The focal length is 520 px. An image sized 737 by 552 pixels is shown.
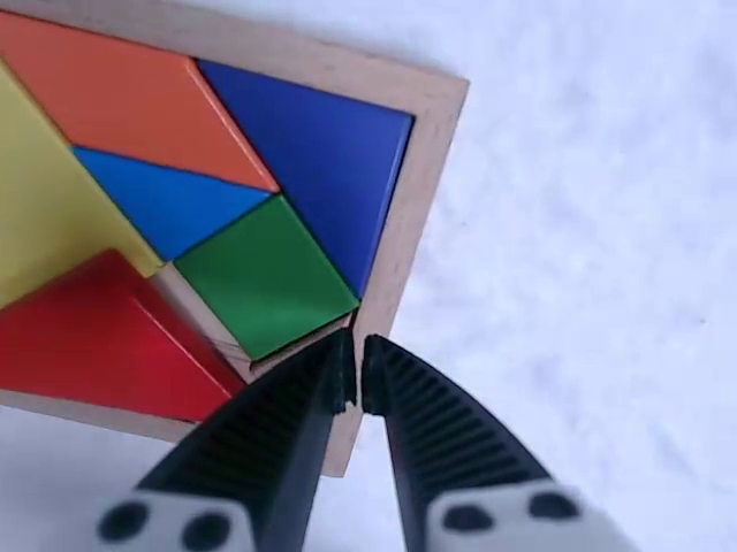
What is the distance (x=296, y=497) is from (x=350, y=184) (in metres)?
0.07

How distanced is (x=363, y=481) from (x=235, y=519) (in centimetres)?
11.3

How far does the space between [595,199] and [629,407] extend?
2.73 inches

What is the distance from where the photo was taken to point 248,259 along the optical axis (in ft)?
0.44

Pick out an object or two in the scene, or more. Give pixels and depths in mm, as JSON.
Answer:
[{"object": "green square", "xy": [258, 277], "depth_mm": 136}, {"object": "red triangle", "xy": [105, 334], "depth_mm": 135}, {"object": "square wooden tray", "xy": [426, 150], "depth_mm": 122}]

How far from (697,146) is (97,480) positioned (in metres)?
0.21

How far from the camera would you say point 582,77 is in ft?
0.40

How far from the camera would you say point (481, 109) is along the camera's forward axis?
0.13m

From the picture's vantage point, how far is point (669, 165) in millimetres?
131

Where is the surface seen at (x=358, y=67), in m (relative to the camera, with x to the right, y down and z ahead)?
(-0.005, -0.046, 0.115)

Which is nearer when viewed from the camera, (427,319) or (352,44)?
(352,44)

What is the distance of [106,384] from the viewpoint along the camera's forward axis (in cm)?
14.2

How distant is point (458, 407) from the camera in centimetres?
9.9

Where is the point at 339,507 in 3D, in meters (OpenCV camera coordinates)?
(-0.015, 0.081, 0.182)

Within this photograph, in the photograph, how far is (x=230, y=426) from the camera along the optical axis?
92 millimetres

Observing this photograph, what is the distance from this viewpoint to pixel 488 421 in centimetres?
9.4

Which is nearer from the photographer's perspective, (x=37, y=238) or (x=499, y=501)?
(x=499, y=501)
